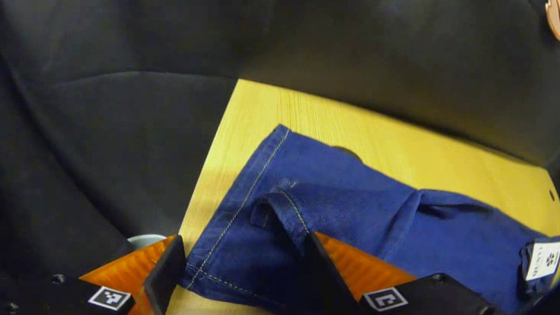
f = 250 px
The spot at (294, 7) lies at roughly 23 centimetres from the camera.
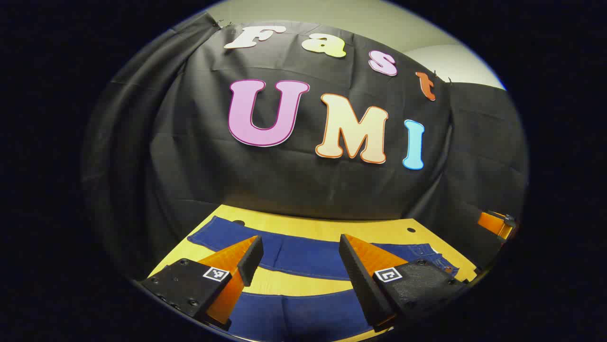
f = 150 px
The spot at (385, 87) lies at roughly 56 centimetres from the camera.
